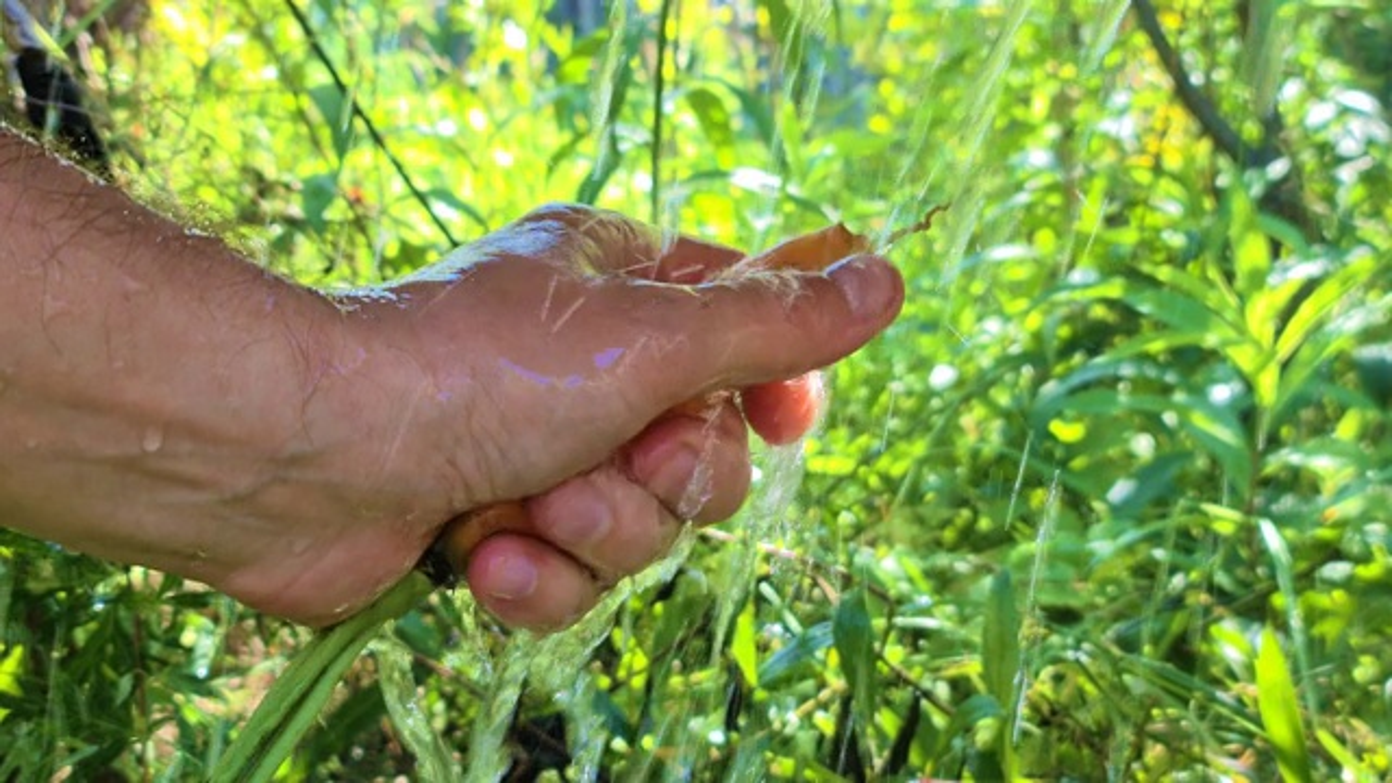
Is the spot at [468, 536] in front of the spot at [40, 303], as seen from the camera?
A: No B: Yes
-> A
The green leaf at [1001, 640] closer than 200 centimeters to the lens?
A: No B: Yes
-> B
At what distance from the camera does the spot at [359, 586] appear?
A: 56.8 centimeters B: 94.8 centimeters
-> B
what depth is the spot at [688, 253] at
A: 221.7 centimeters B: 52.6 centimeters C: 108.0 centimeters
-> C
